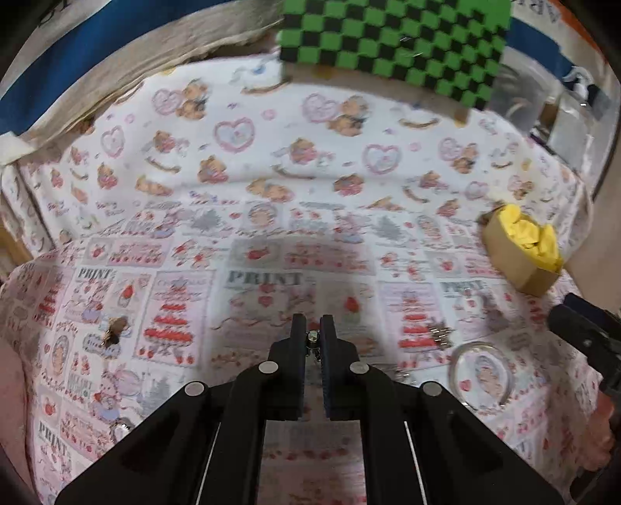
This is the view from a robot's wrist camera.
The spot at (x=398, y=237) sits 21.6 centimetres from the camera.
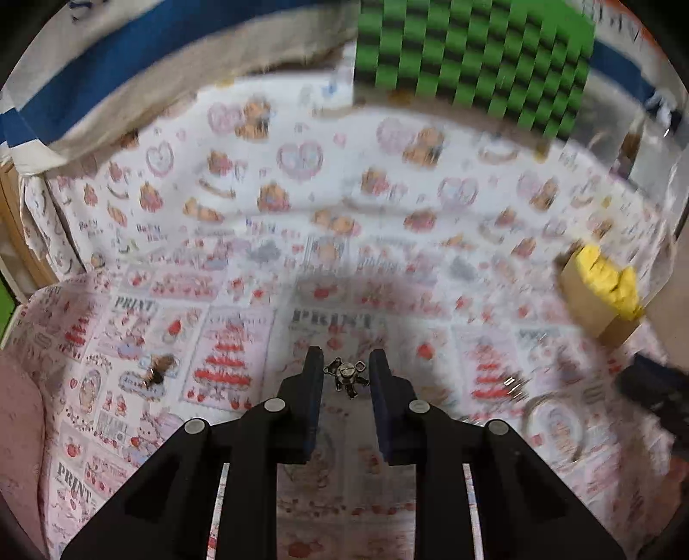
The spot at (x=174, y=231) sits 22.8 centimetres from the camera.
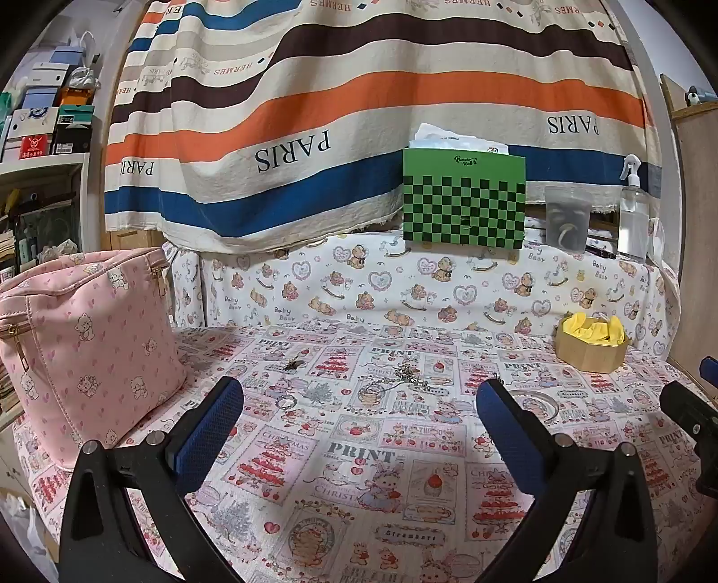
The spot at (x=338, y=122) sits 35.0 centimetres from the camera.
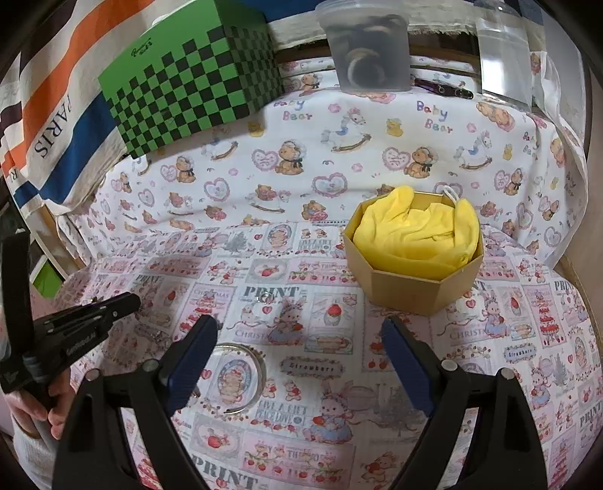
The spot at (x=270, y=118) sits 18.8 centimetres from the camera.
